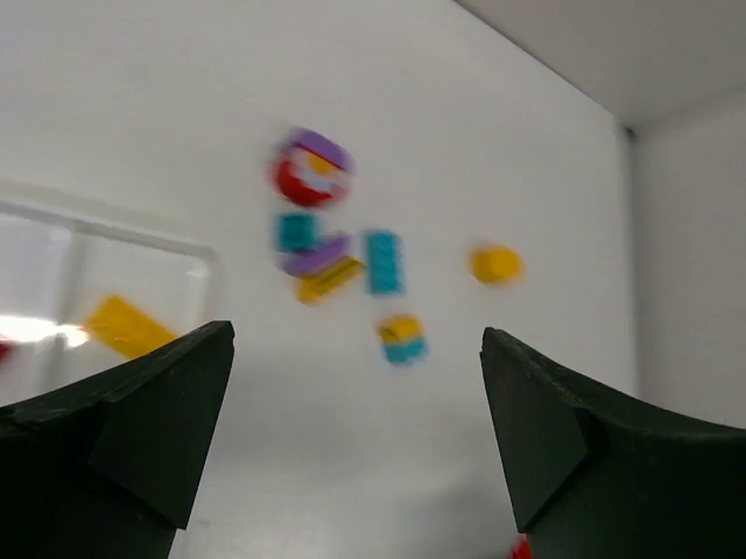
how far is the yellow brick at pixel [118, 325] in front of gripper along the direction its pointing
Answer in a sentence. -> The along-axis distance from the fingertips to the yellow brick at pixel [118, 325] works out to 0.102 meters.
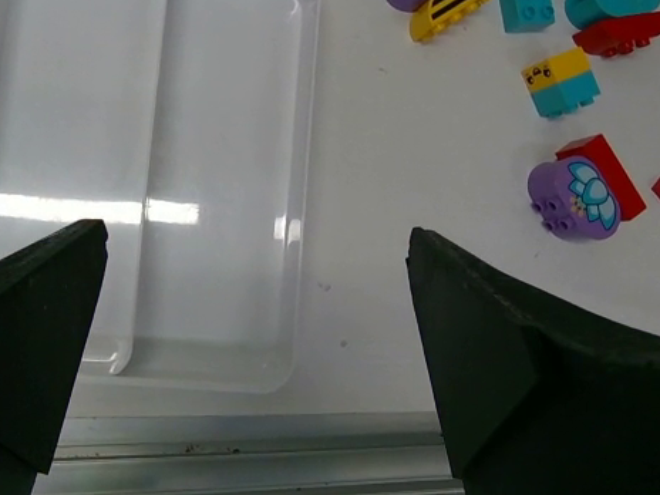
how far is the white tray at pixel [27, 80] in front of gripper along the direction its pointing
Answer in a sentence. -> The along-axis distance from the fingertips to the white tray at pixel [27, 80] works out to 0.187 meters.
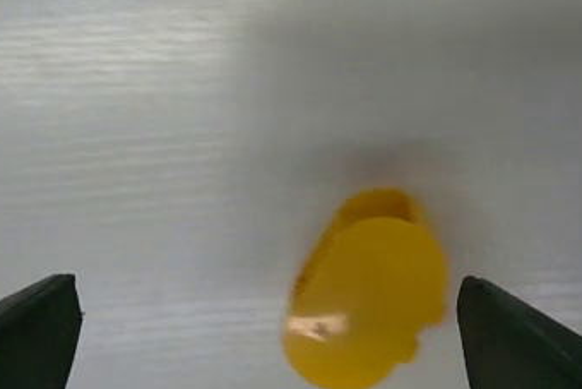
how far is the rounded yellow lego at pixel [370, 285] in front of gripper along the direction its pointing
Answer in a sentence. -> The along-axis distance from the fingertips to the rounded yellow lego at pixel [370, 285] works out to 0.032 meters.
